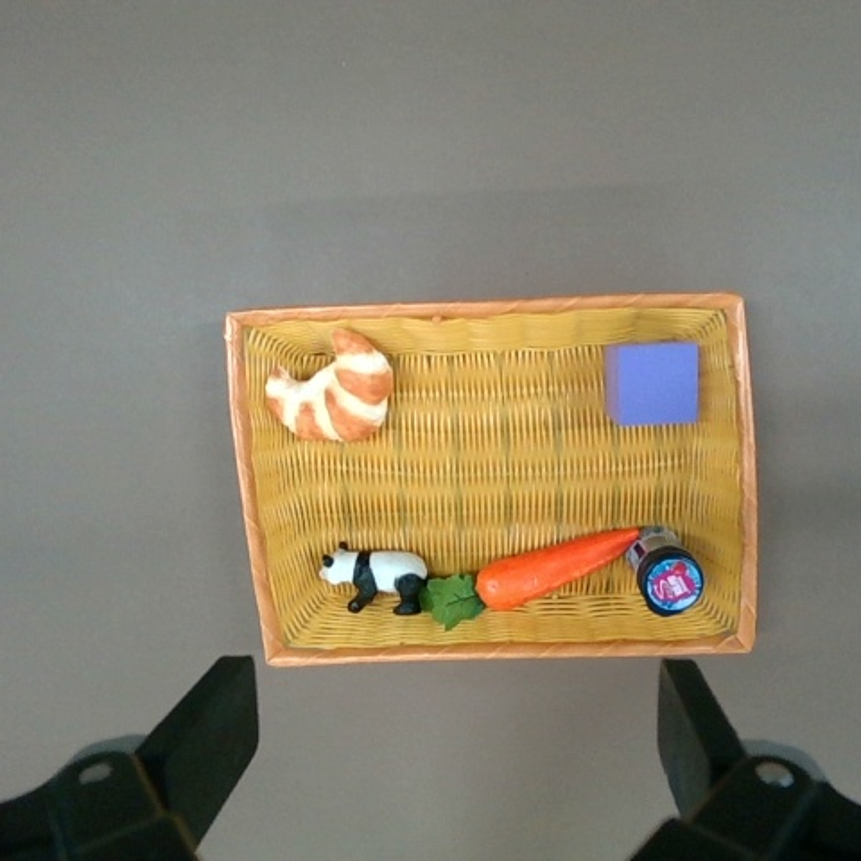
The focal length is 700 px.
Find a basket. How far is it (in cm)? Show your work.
Location: (497, 458)
Edges: (241, 491), (754, 470)
Span in the image = sqrt((754 - 241)**2 + (491 - 470)**2) = 513 px
True span ~ 39.9 cm
Distance from the camera = focal length * true span / span in the image = 700 * 39.9 / 513 = 54.4 cm
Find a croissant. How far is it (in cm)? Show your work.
Location: (338, 404)
Edges: (287, 427), (386, 359)
Span in the image = sqrt((386 - 287)**2 + (427 - 359)**2) = 120 px
True span ~ 9.7 cm
Distance from the camera = focal length * true span / span in the image = 700 * 9.7 / 120 = 56.6 cm
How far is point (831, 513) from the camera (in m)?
0.604
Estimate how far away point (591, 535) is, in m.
0.595
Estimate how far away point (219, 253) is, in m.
0.582
